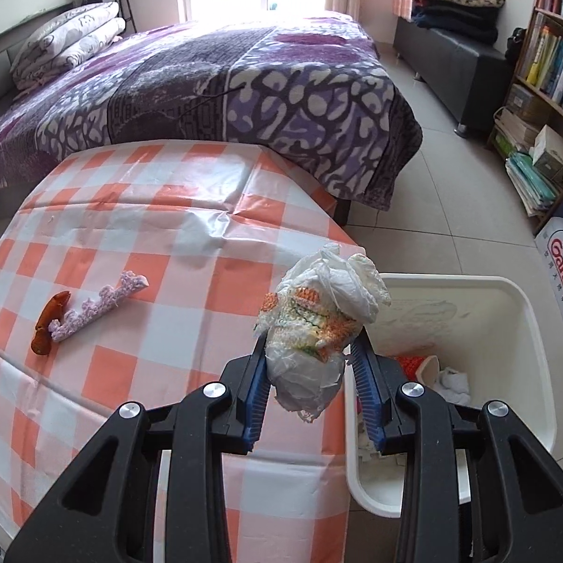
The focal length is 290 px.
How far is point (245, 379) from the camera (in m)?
0.085
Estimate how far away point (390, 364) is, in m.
0.092
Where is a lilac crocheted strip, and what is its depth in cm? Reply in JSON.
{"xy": [94, 305], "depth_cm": 22.8}
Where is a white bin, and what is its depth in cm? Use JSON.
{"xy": [527, 312], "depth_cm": 25.6}
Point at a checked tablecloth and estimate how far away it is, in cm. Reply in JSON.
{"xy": [140, 237], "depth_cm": 28.7}
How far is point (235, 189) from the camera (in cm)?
34.2
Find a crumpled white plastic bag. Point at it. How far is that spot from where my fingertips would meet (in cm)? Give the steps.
Where the fingertips would meet: pixel (311, 340), depth ≈ 13.1 cm
Crumpled white plastic bag: pixel (318, 326), depth ≈ 10.6 cm
Ahead = object depth - fingertip depth = 10.6 - 13.1 = -2.5 cm
Right of the fingertips ≈ 0.2 cm
Down from the fingertips ≈ -1.2 cm
Distance = √(ahead² + right² + down²) = √((-2.5)² + 0.2² + (-1.2)²) = 2.8 cm
